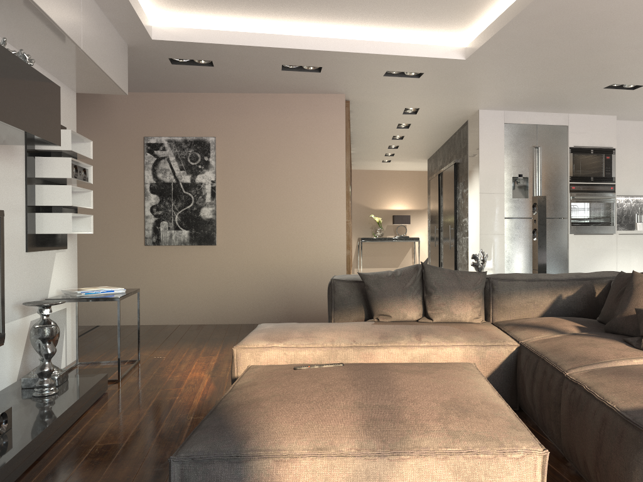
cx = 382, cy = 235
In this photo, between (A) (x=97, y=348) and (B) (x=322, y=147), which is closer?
(A) (x=97, y=348)

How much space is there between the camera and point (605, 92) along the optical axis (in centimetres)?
600

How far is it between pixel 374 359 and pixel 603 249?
5149 millimetres

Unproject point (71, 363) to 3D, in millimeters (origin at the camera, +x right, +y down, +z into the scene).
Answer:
(-2366, 973, 4210)

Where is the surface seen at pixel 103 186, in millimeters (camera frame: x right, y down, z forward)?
(-2980, -523, 5916)

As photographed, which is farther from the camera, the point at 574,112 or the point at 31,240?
the point at 574,112

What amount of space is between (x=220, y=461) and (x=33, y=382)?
224 centimetres

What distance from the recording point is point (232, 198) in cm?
598

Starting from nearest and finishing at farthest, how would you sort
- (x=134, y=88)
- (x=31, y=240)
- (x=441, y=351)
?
(x=441, y=351)
(x=31, y=240)
(x=134, y=88)

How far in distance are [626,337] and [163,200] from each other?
4.83m

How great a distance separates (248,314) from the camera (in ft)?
19.7

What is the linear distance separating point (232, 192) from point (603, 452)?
192 inches

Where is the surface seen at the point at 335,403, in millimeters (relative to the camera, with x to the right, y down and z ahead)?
(-152, 546, 1796)

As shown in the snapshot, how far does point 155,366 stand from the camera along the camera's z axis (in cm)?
410

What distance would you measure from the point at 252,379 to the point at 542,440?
4.57 ft

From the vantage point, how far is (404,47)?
4.73 m

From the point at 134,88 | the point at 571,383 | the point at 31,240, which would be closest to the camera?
the point at 571,383

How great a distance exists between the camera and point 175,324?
5.96 meters

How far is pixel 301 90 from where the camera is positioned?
19.3ft

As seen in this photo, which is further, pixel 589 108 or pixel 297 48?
pixel 589 108

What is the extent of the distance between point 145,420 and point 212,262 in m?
3.20

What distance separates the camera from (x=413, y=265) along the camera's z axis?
11.9 feet

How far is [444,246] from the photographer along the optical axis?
9.19 metres
